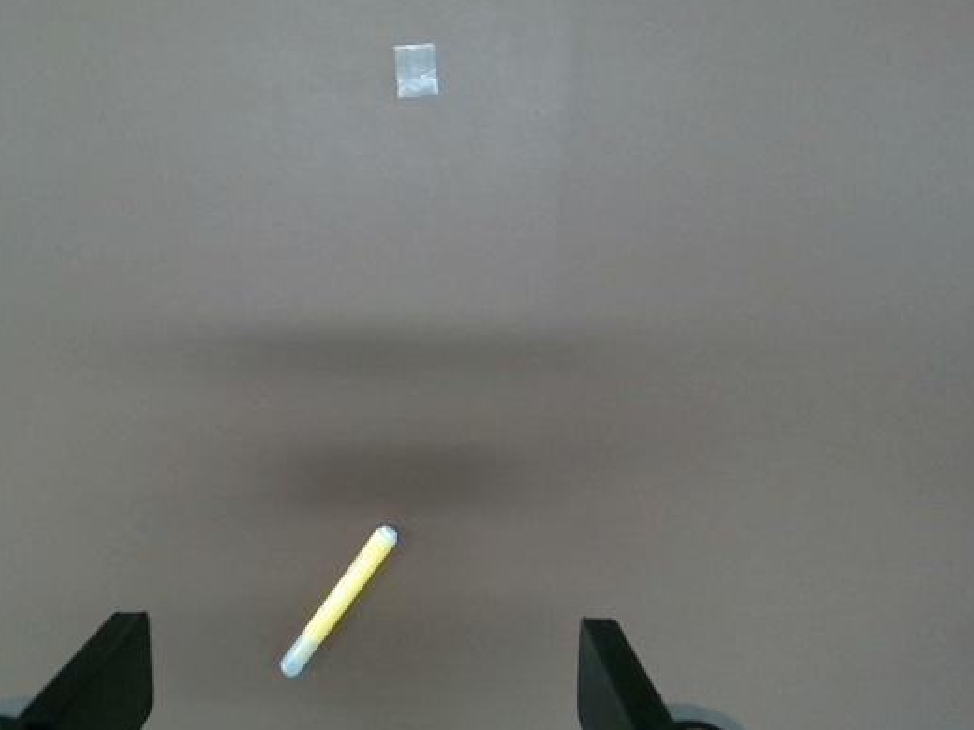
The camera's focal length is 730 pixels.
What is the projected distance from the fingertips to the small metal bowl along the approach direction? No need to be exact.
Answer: There isn't a small metal bowl in this view.
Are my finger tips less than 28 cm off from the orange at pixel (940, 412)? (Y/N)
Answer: This photo doesn't show any orange.
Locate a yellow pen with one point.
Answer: (341, 603)
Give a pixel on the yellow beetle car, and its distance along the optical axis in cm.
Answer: The camera can't see the yellow beetle car from here.
